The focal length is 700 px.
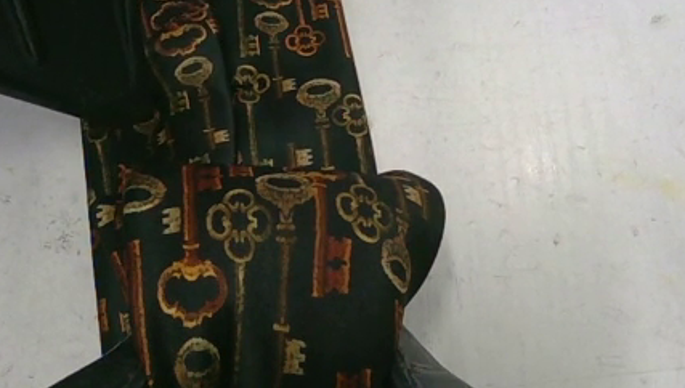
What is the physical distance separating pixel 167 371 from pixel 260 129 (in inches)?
3.43

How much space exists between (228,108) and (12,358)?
81mm

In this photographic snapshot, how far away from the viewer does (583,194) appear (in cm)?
17.2

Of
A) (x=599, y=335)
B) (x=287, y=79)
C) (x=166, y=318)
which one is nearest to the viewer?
(x=166, y=318)

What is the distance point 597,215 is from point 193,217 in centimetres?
10.5

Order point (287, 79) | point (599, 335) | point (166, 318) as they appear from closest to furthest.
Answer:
point (166, 318) < point (599, 335) < point (287, 79)

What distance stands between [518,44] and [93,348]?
0.14m

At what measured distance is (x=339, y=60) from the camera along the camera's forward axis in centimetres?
19.0

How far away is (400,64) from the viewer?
0.19 metres

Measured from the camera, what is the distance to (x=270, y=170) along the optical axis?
4.56 inches

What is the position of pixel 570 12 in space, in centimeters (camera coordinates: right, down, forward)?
(6.3, -5.0, 19.9)

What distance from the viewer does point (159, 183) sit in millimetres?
111

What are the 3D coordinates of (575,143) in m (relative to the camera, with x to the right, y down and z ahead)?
(0.058, -0.012, 0.179)

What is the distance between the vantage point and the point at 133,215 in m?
0.11

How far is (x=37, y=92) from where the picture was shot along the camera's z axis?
15.0 cm

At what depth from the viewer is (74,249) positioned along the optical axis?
171 millimetres

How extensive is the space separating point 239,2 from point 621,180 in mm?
113

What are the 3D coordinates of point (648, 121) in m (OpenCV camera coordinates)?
(0.078, -0.018, 0.181)

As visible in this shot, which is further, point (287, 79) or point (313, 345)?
point (287, 79)

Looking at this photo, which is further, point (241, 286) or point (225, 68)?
point (225, 68)

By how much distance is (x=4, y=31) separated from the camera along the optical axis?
13.5cm

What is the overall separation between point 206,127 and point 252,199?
7.2 cm

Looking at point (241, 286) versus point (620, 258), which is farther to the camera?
point (620, 258)
